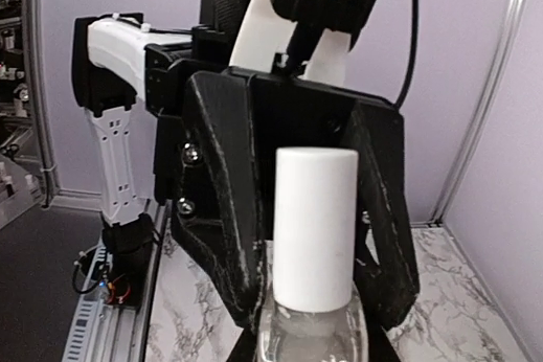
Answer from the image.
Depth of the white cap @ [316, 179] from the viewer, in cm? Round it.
6 cm.

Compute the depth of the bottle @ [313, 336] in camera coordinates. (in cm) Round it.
6 cm, roughly.

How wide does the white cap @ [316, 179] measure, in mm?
Somewhere near 14 mm.

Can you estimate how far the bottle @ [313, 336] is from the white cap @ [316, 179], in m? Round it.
0.03 m

